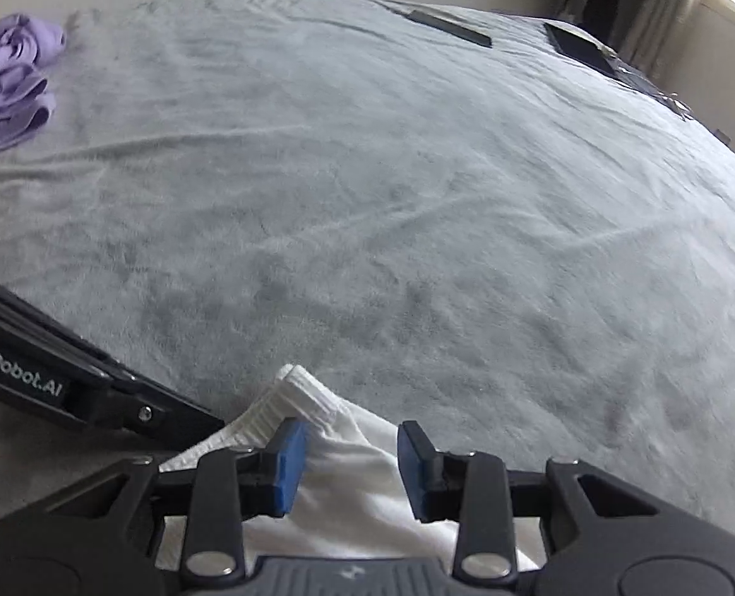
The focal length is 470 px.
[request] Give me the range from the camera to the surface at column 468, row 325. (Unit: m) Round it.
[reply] 0.25 m
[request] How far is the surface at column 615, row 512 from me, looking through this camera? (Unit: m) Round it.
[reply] 0.07 m
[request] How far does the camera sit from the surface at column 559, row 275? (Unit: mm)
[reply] 303 mm
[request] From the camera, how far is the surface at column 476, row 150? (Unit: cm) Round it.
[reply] 41 cm
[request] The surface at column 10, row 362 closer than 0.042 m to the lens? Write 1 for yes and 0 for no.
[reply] 0
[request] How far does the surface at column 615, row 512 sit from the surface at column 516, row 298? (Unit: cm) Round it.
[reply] 21 cm
